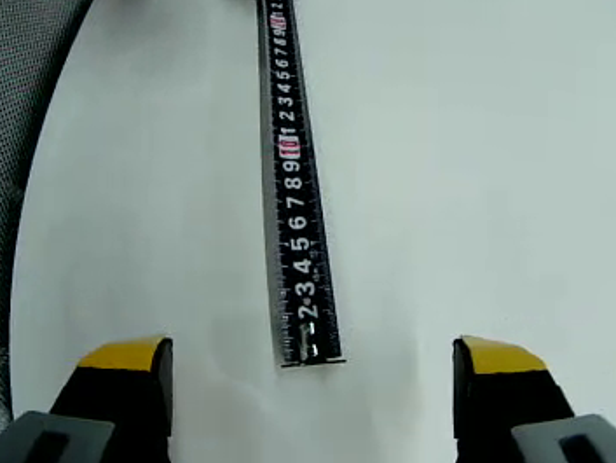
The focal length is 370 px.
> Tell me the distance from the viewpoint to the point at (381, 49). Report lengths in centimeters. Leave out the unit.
21.5
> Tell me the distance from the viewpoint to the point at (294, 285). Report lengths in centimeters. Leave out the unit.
15.3
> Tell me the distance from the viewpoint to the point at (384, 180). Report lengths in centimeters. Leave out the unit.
18.5
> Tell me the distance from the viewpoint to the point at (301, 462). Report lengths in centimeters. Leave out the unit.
14.2
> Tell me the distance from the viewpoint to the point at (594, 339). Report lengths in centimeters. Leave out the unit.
15.4
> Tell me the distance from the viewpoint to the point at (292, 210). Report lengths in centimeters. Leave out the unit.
16.4
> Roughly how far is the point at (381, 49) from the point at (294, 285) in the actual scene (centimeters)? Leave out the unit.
16.1
